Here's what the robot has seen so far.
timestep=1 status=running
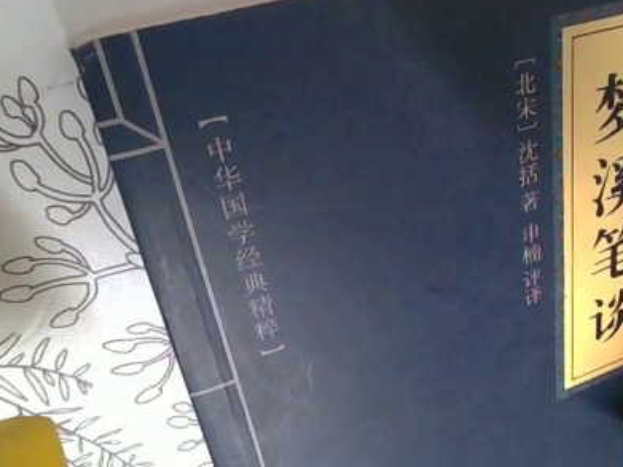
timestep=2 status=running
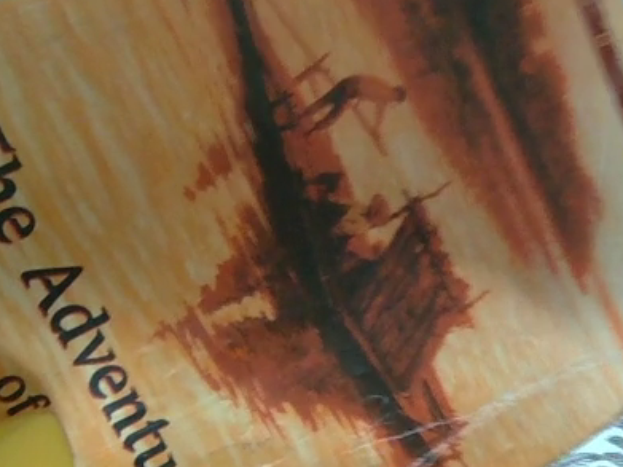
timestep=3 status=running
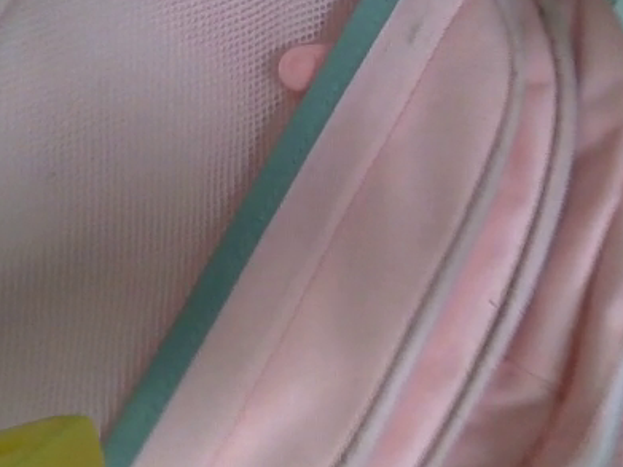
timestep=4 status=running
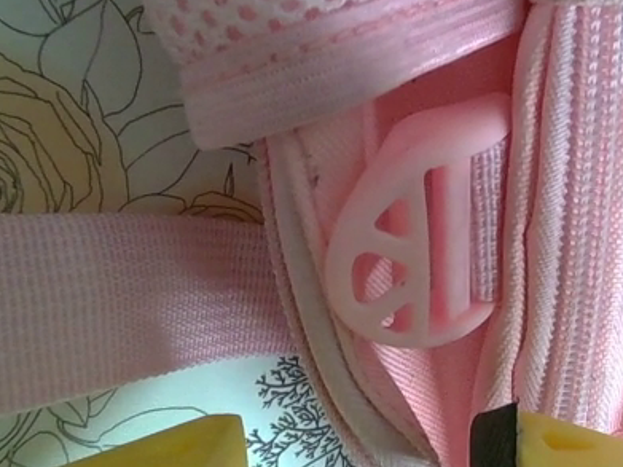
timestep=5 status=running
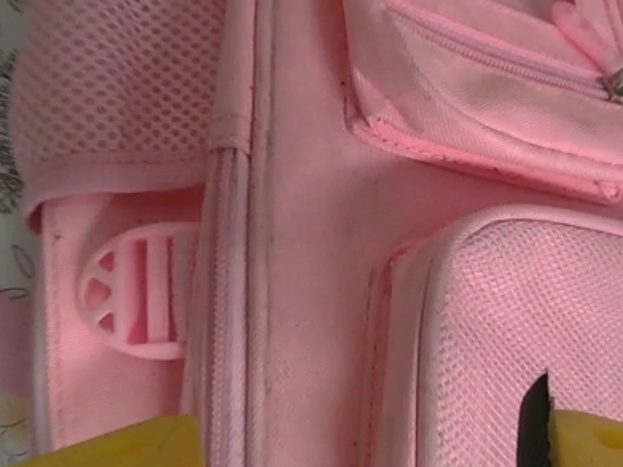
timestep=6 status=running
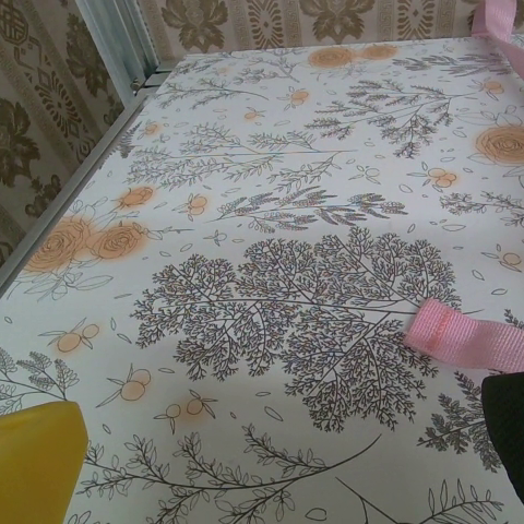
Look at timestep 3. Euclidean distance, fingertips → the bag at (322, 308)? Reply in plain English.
0.085 m.
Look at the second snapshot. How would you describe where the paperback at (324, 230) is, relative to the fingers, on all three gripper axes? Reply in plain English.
0.007 m to the left, 0.027 m up and 0.017 m forward to reach the paperback at (324, 230).
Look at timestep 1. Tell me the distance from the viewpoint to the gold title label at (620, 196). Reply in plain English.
0.139 m or so.
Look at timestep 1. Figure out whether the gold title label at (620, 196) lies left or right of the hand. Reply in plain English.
From what I can see, right.
